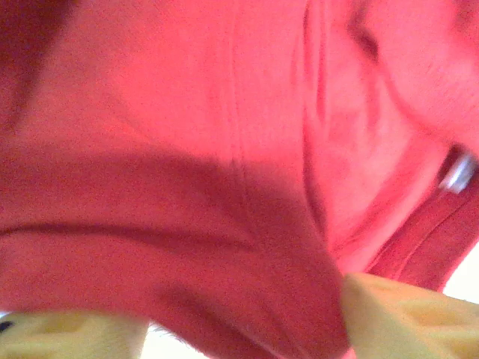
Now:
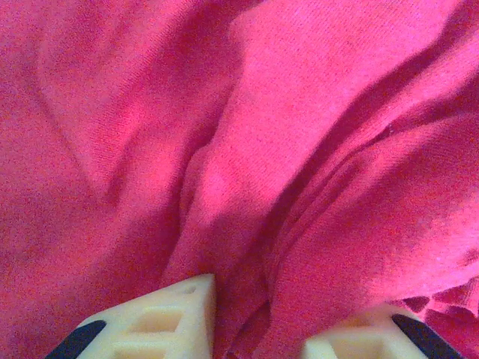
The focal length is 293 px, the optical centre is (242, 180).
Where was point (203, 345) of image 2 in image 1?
moved
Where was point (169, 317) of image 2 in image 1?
moved
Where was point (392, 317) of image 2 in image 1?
on the gripper
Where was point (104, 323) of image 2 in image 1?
on the gripper
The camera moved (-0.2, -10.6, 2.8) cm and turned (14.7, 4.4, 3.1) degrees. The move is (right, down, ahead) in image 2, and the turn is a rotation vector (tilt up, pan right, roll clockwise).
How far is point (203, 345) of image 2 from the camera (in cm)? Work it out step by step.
Same point in image 1: it moved, so can't triangulate
Depth by eye ≈ 7.2 cm
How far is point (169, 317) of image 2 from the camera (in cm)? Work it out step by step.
Same point in image 1: it moved, so can't triangulate
Depth by eye ≈ 7.1 cm
